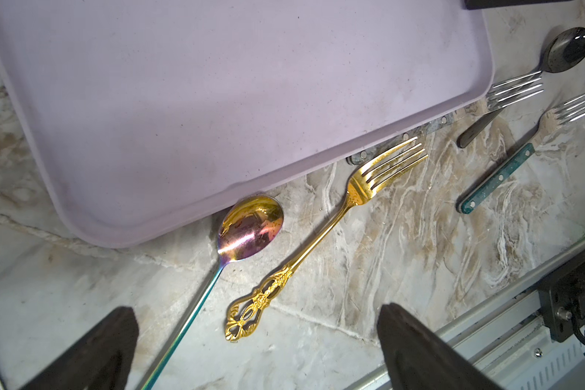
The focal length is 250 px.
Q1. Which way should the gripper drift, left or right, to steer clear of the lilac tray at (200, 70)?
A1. Right

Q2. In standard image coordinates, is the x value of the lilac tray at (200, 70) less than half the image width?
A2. Yes

